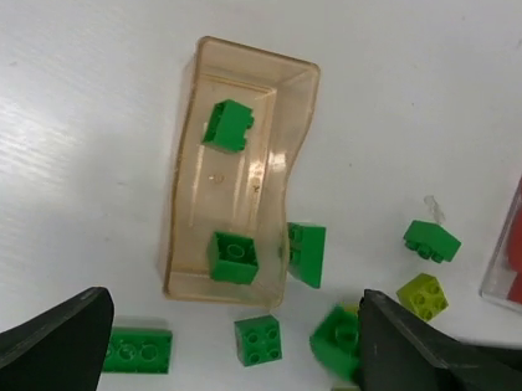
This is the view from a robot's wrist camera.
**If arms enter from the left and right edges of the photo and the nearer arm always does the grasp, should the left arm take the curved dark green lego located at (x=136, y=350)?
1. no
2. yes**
2. yes

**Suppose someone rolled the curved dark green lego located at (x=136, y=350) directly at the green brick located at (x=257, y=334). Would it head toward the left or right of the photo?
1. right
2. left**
1. right

